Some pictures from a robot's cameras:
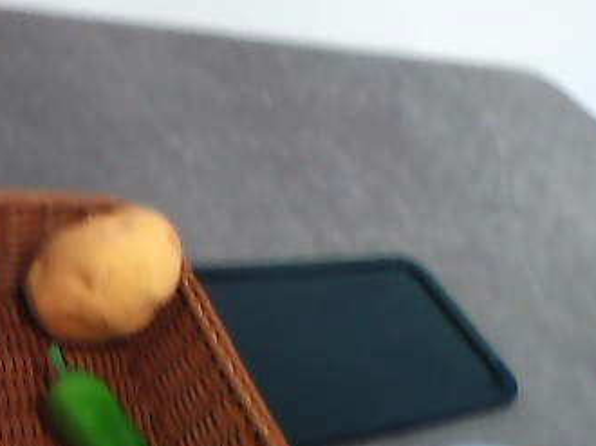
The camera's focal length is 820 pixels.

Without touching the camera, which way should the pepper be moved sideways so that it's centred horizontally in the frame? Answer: right
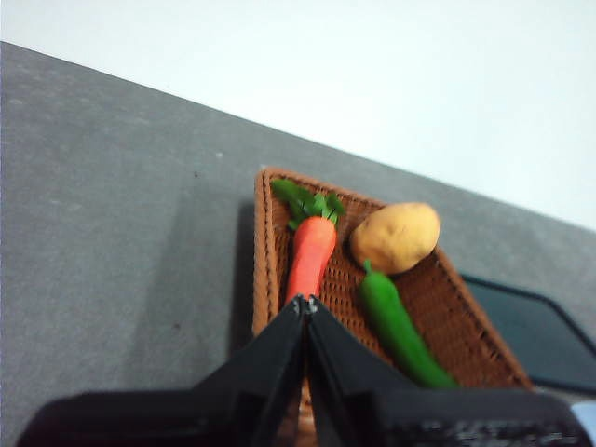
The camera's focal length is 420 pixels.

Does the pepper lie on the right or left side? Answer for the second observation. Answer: right
